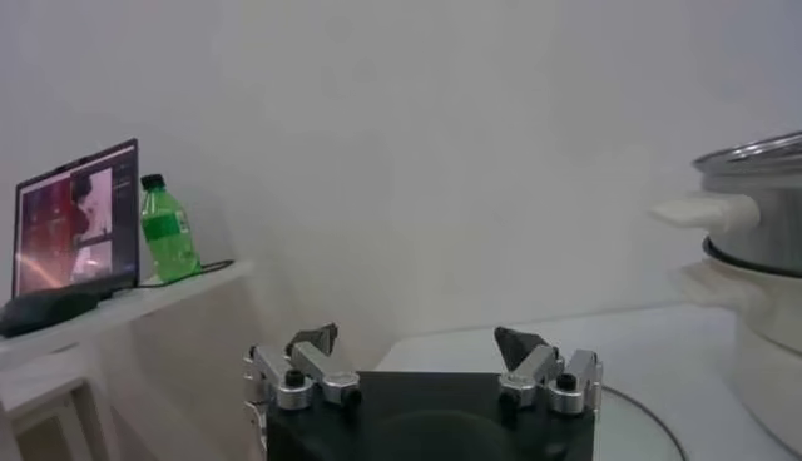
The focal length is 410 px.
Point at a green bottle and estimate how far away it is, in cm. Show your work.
Position in the image: (167, 231)
Opposite edges: (143, 233), (187, 220)
Apparent size = √((187 - 143)² + (233 - 220)²) = 46 px
Physical size ≈ 6.6 cm
Distance from the camera = focal length × physical size / apparent size = 410 × 6.6 / 46 = 58.8 cm
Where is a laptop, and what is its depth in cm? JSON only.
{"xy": [75, 218], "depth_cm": 77.0}
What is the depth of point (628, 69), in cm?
56.2
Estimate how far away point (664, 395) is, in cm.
40.1
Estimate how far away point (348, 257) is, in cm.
76.4
